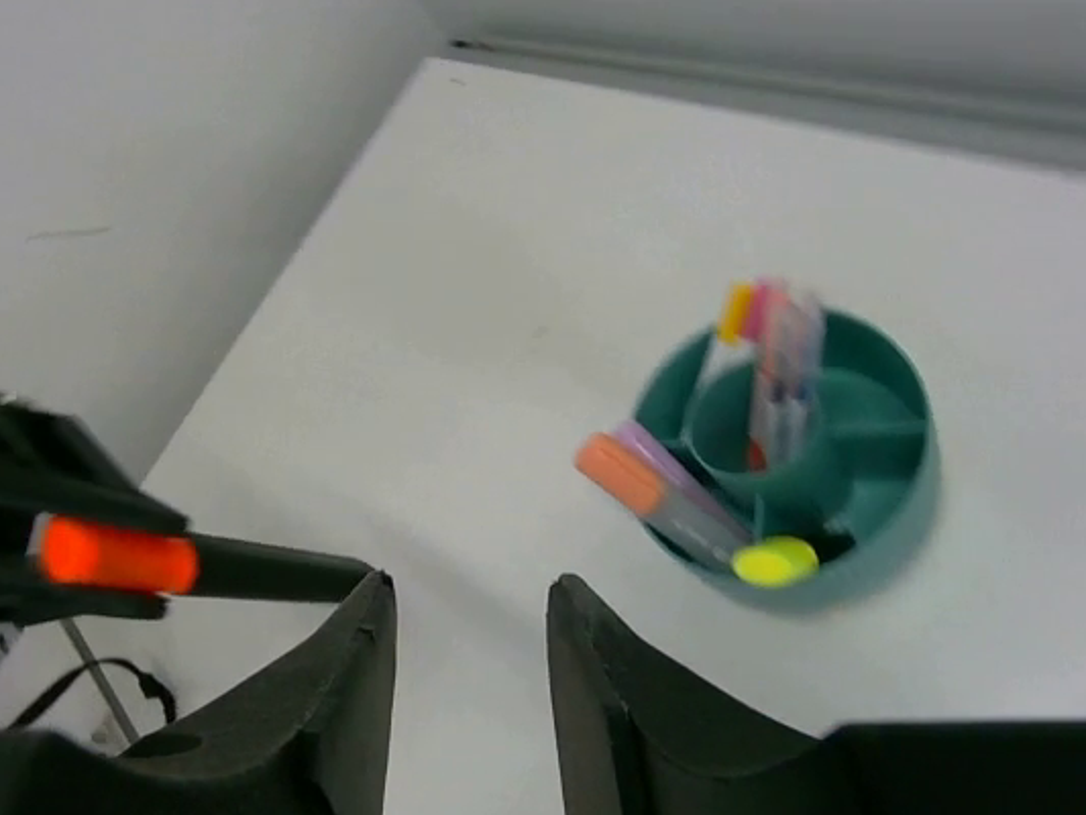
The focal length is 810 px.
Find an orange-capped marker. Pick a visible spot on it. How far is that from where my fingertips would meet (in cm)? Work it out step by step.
Where the fingertips would meet: at (472, 591), depth: about 14.9 cm
Orange-capped marker: at (86, 555), depth: about 20.3 cm
Ahead = object depth - fingertip depth = 20.3 - 14.9 = 5.4 cm
Right of the fingertips: about -9.9 cm
Down from the fingertips: about -0.1 cm
Straight-line distance = sqrt(ahead^2 + right^2 + down^2) = sqrt(5.4^2 + (-9.9)^2 + (-0.1)^2) = 11.3 cm
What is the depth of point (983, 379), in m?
0.437
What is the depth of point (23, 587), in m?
0.213
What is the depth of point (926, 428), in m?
0.352
